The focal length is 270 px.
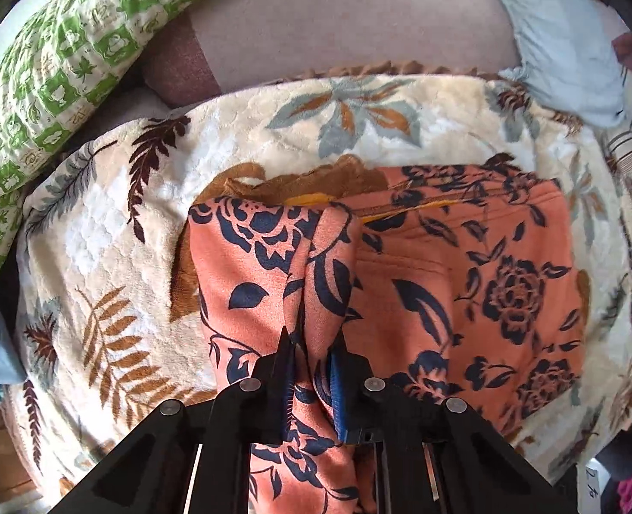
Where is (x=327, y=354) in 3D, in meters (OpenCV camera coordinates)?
(0.005, 0.041, 0.108)

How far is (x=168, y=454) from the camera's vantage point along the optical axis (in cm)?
5.0

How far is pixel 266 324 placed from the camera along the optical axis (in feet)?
0.422

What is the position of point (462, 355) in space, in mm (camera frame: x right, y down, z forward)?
(115, 77, 178)

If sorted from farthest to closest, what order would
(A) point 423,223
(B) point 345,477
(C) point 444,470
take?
(A) point 423,223, (B) point 345,477, (C) point 444,470

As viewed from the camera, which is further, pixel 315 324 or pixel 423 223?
pixel 423 223

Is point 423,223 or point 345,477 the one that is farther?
point 423,223

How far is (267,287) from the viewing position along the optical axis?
0.130 metres

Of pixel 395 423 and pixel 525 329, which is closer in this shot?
pixel 395 423

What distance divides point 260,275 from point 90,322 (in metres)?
0.225

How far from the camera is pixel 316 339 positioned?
4.25 inches

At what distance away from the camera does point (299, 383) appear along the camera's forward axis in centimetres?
10.6

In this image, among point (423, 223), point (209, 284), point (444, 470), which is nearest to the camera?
point (444, 470)

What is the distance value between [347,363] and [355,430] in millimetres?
31

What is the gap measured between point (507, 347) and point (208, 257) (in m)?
0.239

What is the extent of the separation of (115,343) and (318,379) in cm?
22.2

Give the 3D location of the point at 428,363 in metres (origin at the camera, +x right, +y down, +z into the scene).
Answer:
(0.070, 0.066, 0.148)

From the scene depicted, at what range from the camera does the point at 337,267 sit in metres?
0.113

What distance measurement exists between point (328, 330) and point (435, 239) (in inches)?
5.22

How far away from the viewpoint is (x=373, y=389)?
79mm

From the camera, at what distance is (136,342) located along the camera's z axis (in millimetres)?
202

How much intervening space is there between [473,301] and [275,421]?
184mm

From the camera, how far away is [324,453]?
0.106m
